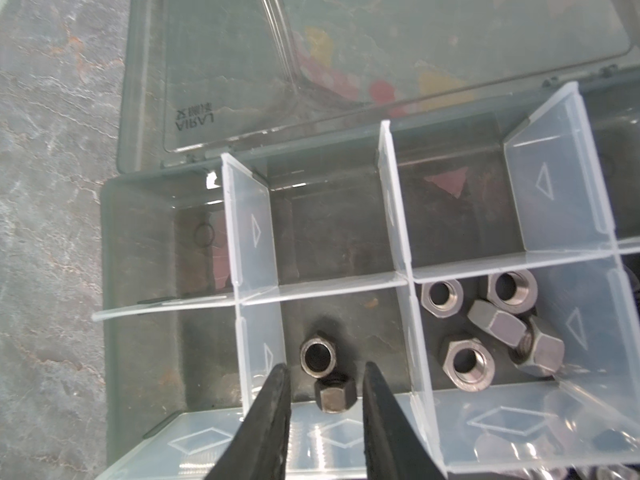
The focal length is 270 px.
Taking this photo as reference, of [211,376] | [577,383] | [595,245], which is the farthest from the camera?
[211,376]

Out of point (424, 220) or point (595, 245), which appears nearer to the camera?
point (595, 245)

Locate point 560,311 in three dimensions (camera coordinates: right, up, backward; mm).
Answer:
(114, -32, -126)

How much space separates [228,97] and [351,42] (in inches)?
3.60

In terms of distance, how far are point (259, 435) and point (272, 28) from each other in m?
0.221

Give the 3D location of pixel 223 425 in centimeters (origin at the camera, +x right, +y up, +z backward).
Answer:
(-5.2, -9.3, -14.9)

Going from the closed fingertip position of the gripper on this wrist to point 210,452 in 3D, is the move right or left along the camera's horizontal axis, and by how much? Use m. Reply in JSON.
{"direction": "left", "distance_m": 0.052}

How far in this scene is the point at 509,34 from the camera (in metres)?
0.158

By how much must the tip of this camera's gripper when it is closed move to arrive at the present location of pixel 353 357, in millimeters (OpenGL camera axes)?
(18, -17, -64)

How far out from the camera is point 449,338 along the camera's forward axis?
0.147 metres

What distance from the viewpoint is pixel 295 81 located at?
0.180m

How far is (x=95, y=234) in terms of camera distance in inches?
7.86

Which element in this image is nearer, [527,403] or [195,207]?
[527,403]

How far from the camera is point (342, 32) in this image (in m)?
0.177

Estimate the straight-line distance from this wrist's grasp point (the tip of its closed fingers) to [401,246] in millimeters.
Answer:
56

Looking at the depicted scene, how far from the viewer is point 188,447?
0.135 metres

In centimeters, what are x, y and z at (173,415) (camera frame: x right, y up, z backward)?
(-8.8, -9.8, -16.8)

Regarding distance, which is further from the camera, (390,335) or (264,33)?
(264,33)

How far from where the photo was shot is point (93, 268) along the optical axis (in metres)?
0.198

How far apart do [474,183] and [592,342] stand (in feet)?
0.283

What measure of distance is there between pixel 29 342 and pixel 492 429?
0.971 feet

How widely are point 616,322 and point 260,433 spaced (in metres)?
0.130

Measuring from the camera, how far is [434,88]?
16.4 cm

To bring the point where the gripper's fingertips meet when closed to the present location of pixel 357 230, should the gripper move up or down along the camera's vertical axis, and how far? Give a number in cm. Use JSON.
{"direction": "up", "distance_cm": 5.3}

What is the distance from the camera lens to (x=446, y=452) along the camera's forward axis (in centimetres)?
10.4

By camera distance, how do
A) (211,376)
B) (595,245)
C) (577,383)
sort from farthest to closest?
(211,376) → (577,383) → (595,245)
